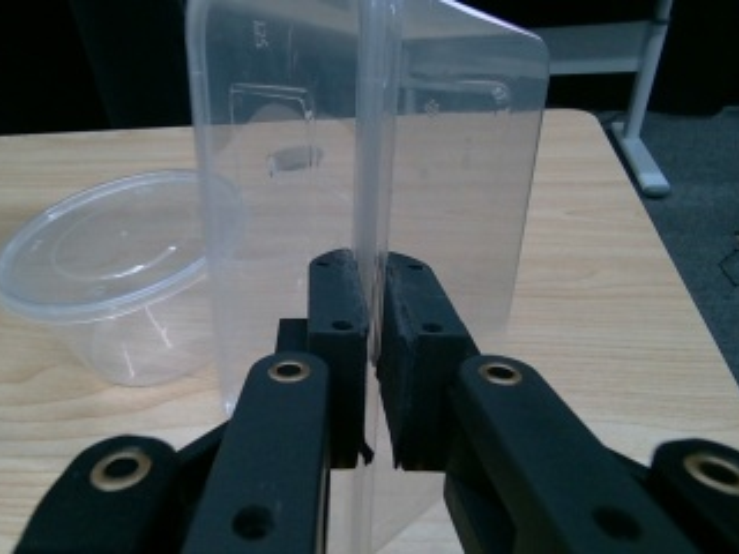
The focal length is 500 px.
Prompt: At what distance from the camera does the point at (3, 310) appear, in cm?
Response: About 30 cm.

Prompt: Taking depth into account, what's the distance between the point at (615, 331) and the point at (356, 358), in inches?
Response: Around 8 in.

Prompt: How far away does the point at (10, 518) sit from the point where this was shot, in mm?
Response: The camera is 191 mm from the point at (10, 518).

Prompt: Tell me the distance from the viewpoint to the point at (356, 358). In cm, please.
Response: Looks like 8 cm.

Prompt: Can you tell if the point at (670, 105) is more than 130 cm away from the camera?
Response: Yes

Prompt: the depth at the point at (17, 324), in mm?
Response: Around 285 mm.

